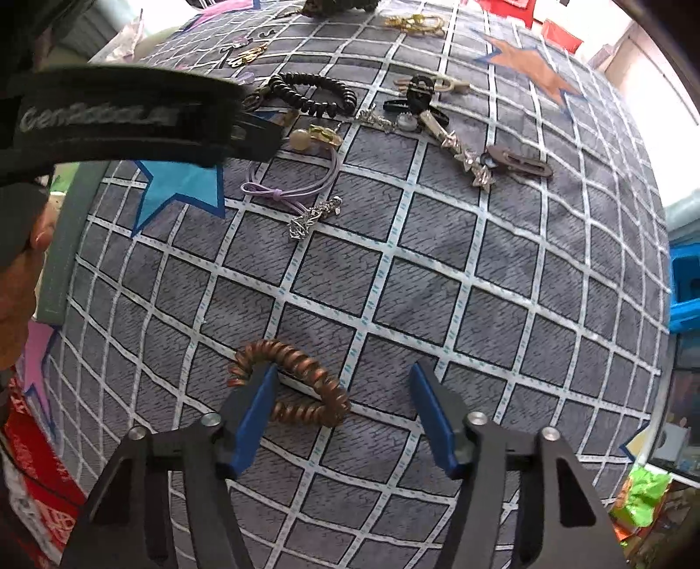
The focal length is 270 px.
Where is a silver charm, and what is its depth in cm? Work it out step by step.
Location: (300, 226)
Endpoints: (289, 233), (341, 201)
Span in the image = sqrt((341 - 289)^2 + (233 - 201)^2) = 61 px
Real span: about 3.2 cm
Depth = focal length * real span / span in the image = 270 * 3.2 / 61 = 14.2 cm
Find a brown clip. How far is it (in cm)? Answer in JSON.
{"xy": [504, 159], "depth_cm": 12.7}
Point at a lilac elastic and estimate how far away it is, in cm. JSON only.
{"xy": [249, 186], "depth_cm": 14.2}
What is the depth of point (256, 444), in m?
0.08
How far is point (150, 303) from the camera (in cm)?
14.1
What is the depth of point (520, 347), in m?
0.12
